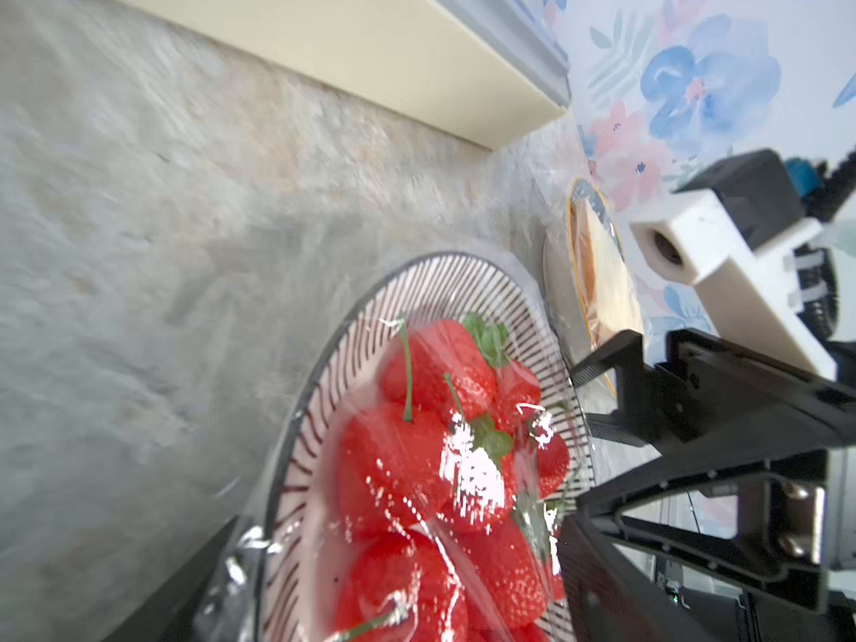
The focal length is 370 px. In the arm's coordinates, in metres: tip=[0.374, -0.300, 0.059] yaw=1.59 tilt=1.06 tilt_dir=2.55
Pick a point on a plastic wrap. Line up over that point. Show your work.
Plastic wrap: pixel (430, 467)
Where the gripper would land: (383, 522)
Gap right in the picture ≈ 0.013 m
Gap up in the picture ≈ 0.014 m
Picture right, in the arm's axes = (cos(yaw), sin(yaw)) = (cos(1.59), sin(1.59)) = (-0.019, 1.000)
Picture up, in the arm's axes = (-sin(yaw), cos(yaw)) = (-1.000, -0.019)
Move = gap right · picture right + gap up · picture up = 0.013 · (-0.019, 1.000) + 0.014 · (-1.000, -0.019) = (-0.014, 0.013) m
New position = tip + move = (0.374, -0.300) + (-0.014, 0.013) = (0.360, -0.287) m
Length of the move = √((-0.014)² + 0.013²) = 0.019 m
Lined up before moving (within 0.02 m)? 0.019 < 0.02, so yes
